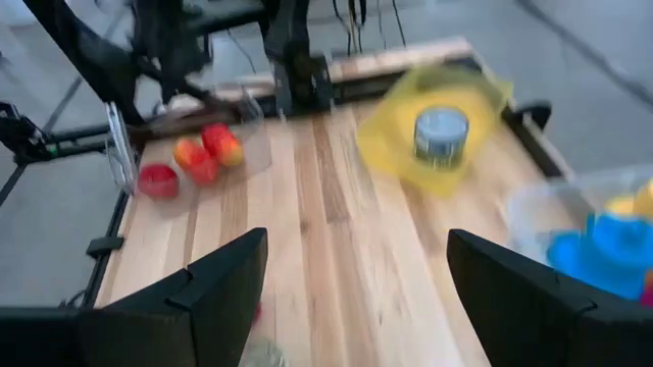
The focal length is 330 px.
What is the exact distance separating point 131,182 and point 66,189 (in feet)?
5.49

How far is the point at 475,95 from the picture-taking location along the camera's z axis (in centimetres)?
65.6

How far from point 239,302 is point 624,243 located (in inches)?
12.43

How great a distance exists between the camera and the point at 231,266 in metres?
0.08

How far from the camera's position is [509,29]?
2.43m

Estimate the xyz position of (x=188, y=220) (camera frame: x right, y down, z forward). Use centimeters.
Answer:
(-24.0, 6.0, 57.0)

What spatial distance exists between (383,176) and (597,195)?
29.7cm

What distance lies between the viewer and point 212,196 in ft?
1.96

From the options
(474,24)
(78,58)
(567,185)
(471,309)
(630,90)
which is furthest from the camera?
(474,24)

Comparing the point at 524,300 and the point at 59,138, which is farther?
the point at 59,138

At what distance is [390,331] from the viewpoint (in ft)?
1.37

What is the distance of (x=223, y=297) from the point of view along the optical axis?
73 mm

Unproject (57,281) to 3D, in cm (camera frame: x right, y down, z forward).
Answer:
(-122.2, 43.6, 148.9)

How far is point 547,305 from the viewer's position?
64 millimetres

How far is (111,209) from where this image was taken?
0.61m

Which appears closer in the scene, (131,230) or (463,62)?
(131,230)

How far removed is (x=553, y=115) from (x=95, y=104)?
2986 mm

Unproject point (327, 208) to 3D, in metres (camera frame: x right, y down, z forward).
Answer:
(-0.001, 0.038, 0.550)

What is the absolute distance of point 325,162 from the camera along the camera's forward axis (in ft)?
2.02

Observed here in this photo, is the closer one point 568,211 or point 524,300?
point 524,300

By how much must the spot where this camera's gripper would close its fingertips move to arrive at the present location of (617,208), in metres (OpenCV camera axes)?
(0.278, 0.004, 0.218)

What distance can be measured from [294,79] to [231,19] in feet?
1.47

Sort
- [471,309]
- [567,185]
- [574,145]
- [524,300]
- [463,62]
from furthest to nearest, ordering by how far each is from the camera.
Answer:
[574,145]
[463,62]
[567,185]
[471,309]
[524,300]

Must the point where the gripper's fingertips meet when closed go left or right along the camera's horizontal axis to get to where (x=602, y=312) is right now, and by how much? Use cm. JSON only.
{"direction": "right", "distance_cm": 3.7}

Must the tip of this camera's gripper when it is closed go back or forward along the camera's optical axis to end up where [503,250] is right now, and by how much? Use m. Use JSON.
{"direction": "back", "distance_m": 0.023}

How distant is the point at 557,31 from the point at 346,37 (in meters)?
1.51

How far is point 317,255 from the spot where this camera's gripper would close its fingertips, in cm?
40.0
